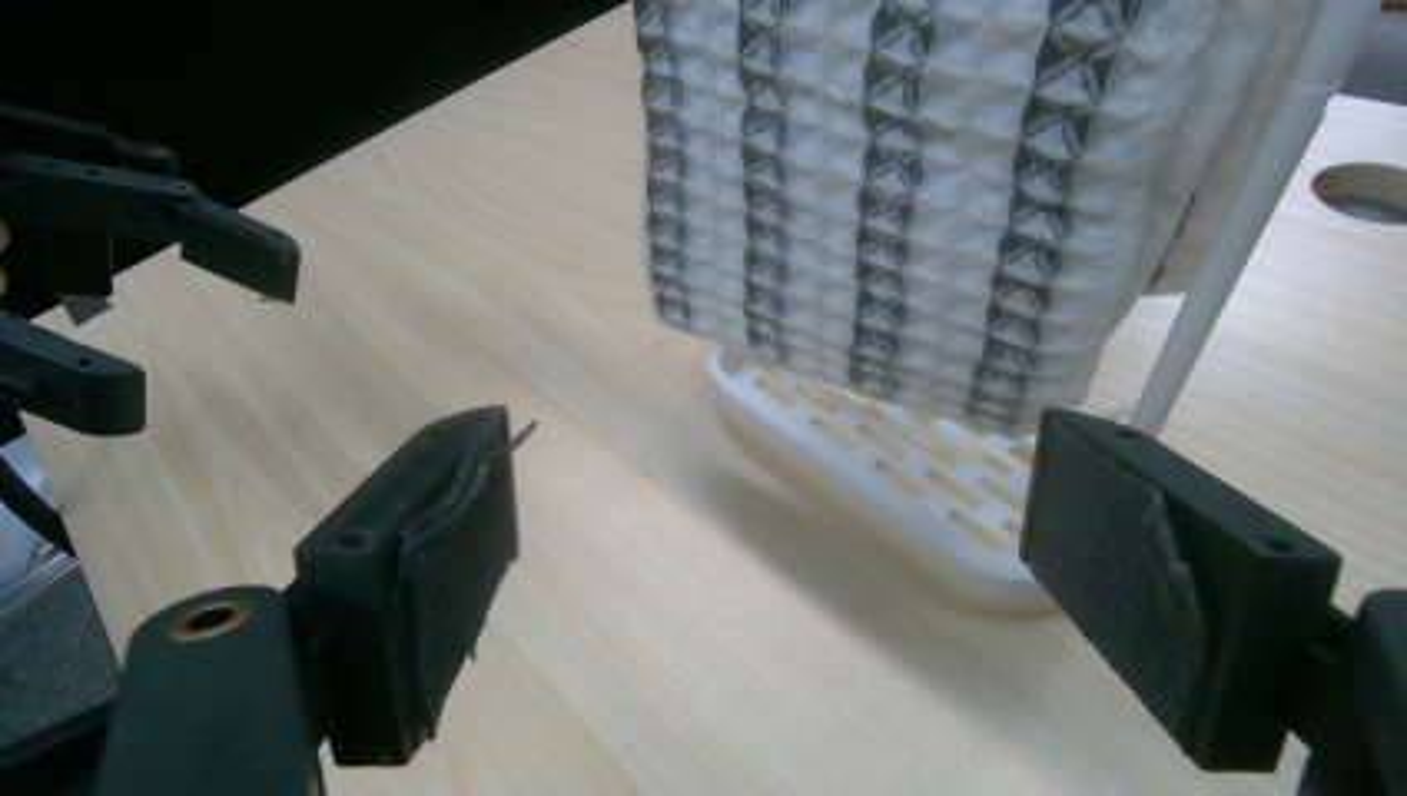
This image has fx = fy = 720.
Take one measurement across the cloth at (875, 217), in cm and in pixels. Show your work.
Actual span ≈ 13.9 cm
Edge pixels: (648, 217), (1179, 217)
Apparent span = 1179 − 648 = 531 px
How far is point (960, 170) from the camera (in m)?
0.154
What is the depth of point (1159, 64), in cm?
11.7
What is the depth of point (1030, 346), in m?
0.171
